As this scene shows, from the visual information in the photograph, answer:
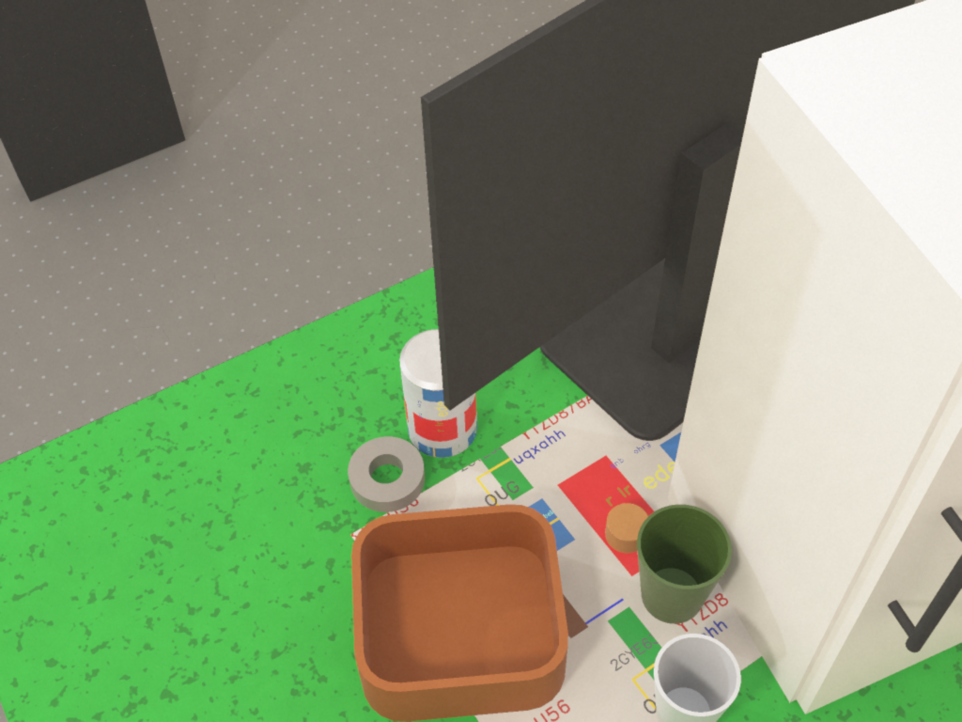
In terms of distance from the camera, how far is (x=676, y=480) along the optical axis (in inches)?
44.23

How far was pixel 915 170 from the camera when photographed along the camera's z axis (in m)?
0.684

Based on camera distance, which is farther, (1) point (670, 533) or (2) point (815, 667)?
(1) point (670, 533)

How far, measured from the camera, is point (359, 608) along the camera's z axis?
1.031 metres

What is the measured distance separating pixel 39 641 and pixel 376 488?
31.9 cm

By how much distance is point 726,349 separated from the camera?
0.924 meters

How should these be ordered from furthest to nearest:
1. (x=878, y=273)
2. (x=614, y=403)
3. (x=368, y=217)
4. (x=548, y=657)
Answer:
1. (x=368, y=217)
2. (x=614, y=403)
3. (x=548, y=657)
4. (x=878, y=273)

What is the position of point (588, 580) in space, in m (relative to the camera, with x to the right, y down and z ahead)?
(0.095, 0.194, 1.116)

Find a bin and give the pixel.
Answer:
(458, 613)

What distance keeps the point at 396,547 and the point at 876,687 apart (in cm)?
42.4

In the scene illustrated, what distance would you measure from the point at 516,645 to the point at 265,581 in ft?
0.758

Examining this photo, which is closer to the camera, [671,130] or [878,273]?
[878,273]

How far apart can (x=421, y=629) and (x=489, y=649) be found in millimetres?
62

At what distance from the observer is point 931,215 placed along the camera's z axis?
665 millimetres

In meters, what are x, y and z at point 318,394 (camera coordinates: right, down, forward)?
(-0.160, 0.033, 1.238)

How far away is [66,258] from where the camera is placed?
2.150 metres

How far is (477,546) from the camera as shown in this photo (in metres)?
1.129

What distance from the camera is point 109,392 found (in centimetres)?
198.6
